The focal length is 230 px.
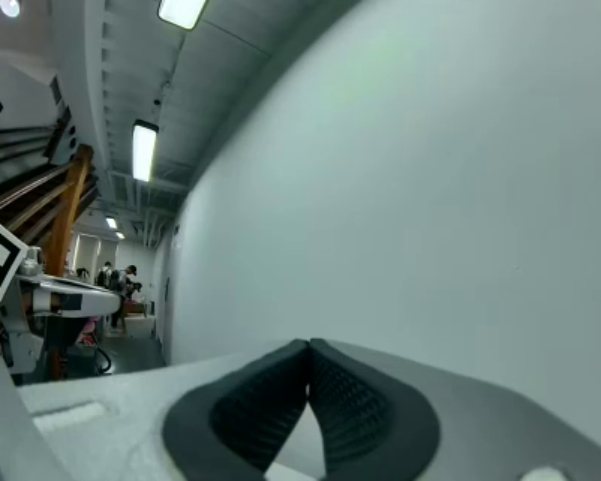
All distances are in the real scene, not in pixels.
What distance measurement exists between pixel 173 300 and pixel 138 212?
8.053ft

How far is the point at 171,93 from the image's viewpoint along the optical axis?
152.4 centimetres

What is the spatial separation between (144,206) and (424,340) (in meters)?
4.348

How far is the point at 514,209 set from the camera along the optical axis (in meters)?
0.247

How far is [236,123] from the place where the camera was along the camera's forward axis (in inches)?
60.49

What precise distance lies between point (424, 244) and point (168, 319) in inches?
120.40

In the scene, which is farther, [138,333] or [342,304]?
[138,333]

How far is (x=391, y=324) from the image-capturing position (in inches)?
15.16

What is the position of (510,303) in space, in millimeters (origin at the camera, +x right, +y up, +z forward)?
(286, -91, 238)

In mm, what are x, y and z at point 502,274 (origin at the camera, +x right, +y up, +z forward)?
(284, -53, 253)

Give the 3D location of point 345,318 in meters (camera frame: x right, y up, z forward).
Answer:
(0.096, -0.169, 0.473)

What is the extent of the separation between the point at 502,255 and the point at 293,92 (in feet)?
3.160

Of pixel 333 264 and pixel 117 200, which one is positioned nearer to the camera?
pixel 333 264

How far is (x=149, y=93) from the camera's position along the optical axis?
1.521m

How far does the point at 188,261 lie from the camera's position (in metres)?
1.983

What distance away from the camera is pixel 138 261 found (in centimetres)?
588.2

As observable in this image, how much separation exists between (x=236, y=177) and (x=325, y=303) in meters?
0.971

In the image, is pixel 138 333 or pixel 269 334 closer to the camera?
pixel 269 334

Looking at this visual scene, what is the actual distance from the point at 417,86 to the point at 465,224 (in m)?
0.325

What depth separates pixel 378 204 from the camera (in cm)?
45.3

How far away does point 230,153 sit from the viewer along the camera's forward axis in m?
1.460

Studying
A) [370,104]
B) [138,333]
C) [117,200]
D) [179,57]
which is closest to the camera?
[370,104]

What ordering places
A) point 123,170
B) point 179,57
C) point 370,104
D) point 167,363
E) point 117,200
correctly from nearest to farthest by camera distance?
point 370,104 → point 179,57 → point 167,363 → point 123,170 → point 117,200
